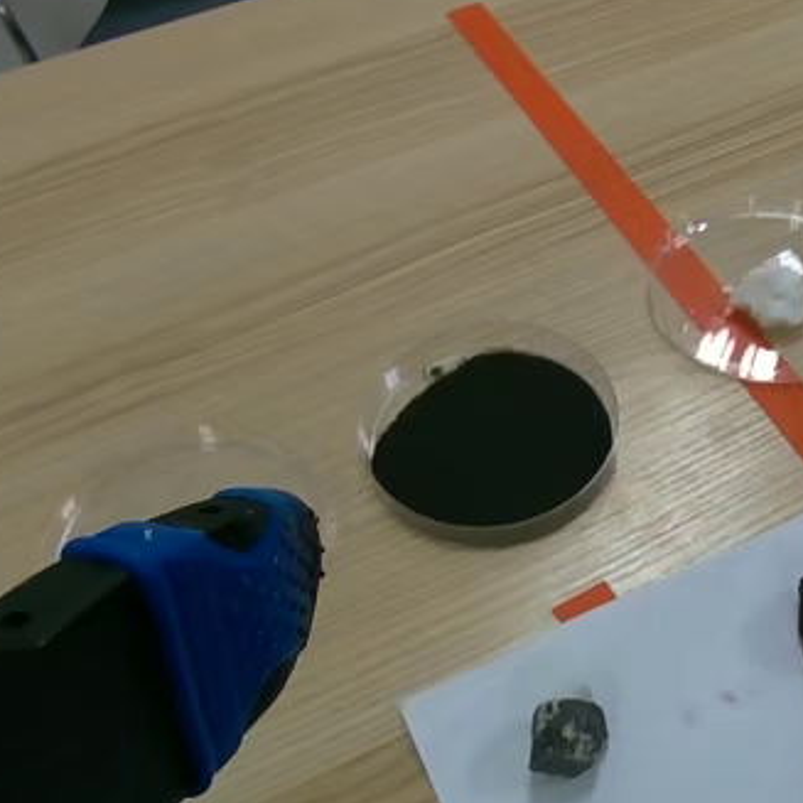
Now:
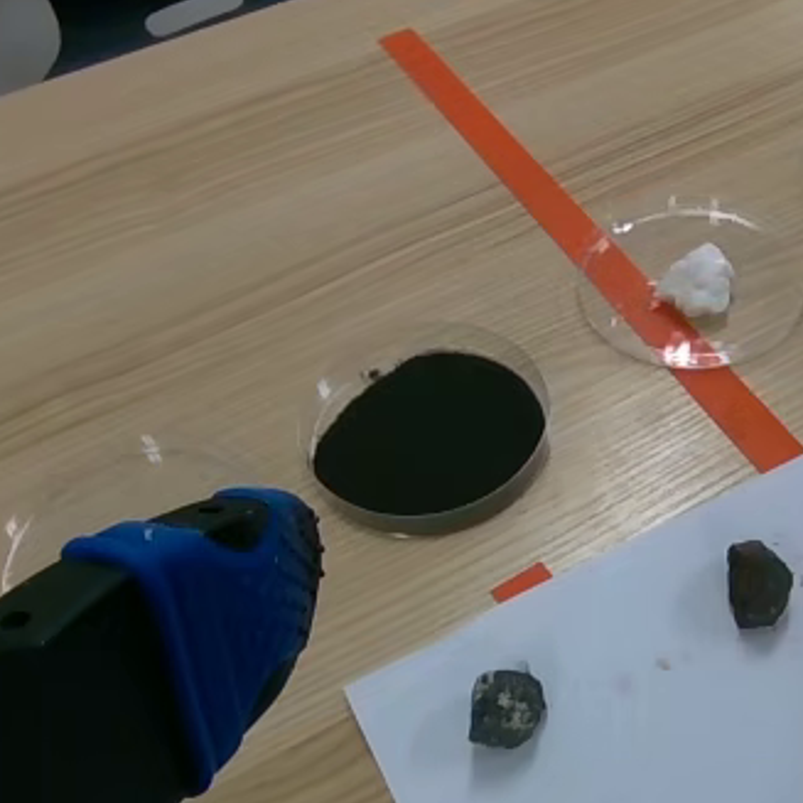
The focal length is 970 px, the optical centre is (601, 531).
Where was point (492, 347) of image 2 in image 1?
[558, 349]
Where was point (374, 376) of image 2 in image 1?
[436, 374]
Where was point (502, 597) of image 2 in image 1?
[564, 617]
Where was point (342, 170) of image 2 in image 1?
[407, 152]
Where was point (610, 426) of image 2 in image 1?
[679, 439]
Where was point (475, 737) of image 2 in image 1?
[536, 767]
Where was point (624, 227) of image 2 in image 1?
[699, 227]
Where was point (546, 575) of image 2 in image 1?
[610, 596]
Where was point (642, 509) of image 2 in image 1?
[710, 530]
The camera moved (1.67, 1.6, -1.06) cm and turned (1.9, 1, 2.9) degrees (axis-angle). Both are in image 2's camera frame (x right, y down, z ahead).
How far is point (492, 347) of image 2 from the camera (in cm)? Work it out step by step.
Same point in image 1: (558, 349)
Lens distortion: small
Corrected for the turn = (558, 349) rotated by (-1.9, -1, -2.9) degrees = (533, 385)
Parallax in x = 533 - 492 = 41 px
Pixels from centre = 533 - 601 = -68 px
Depth = (focal length * move right - pixels from centre * move ahead) / parallax = (970 * 1.67 - (-68) * (-1.06)) / 41 = (1619.9 - 72.08) / 41 = 1547.82 / 41 = 37.8 cm
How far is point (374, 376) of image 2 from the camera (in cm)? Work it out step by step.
Same point in image 1: (436, 374)
Lens distortion: small
Corrected for the turn = (436, 374) rotated by (-1.9, -1, -2.9) degrees = (412, 415)
Parallax in y = 415 - 376 = 39 px
Pixels from centre = 415 - 531 = -116 px
Depth = (focal length * move down - pixels from centre * move ahead) / parallax = (970 * 1.6 - (-116) * (-1.06)) / 39 = (1552 - 122.96) / 39 = 1429.04 / 39 = 36.6 cm
